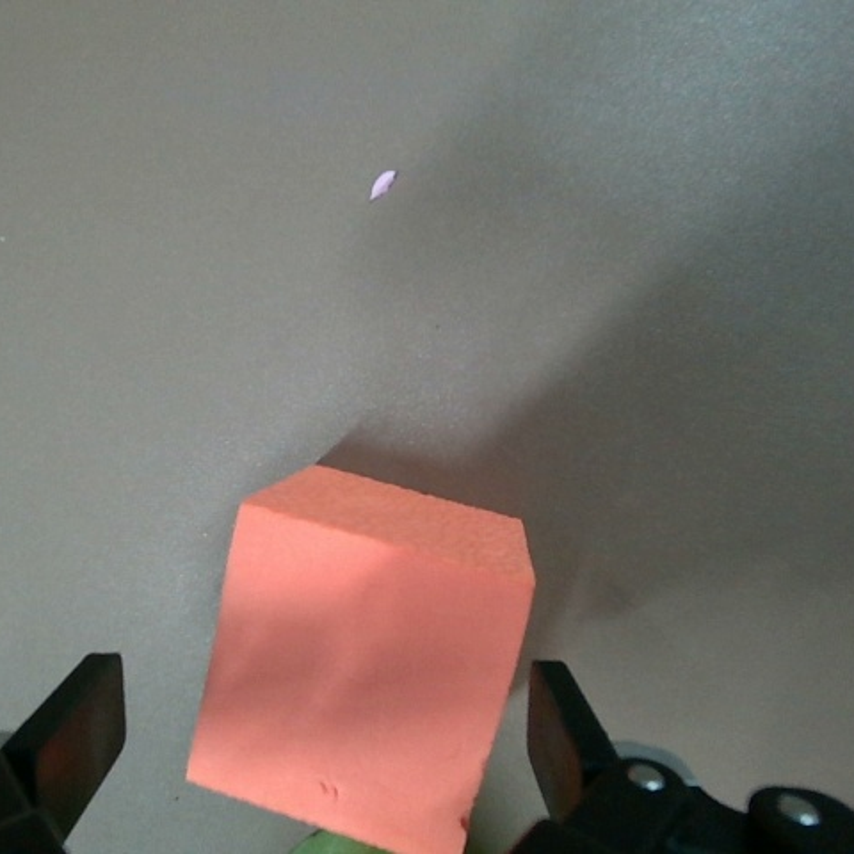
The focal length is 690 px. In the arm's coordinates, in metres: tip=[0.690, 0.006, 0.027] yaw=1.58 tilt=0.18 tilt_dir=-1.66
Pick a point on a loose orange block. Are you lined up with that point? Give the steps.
Loose orange block: pixel (365, 668)
Spot straight below the gripper: (327, 695)
Gap right in the picture ≈ 0.014 m
Gap up in the picture ≈ 0.018 m
Picture right, in the arm's axes = (cos(yaw), sin(yaw)) = (cos(1.58), sin(1.58)) = (-0.009, 1.000)
Picture up, in the arm's axes = (-sin(yaw), cos(yaw)) = (-1.000, -0.009)
Move = gap right × picture right + gap up × picture up = 0.014 × (-0.009, 1.000) + 0.018 × (-1.000, -0.009) = (-0.018, 0.014) m
Goal = tip + move = (0.690, 0.006) + (-0.018, 0.014) = (0.672, 0.020) m
Distance to move = √((-0.018)² + 0.014²) = 0.023 m
Lined up (within 0.02 m)? 0.023 ≥ 0.02, so no
